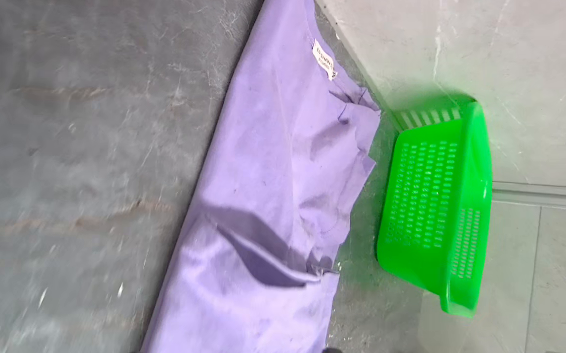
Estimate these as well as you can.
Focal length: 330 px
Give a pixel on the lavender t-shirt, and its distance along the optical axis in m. (273,211), 0.257 m
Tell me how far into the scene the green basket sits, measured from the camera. 0.460 m
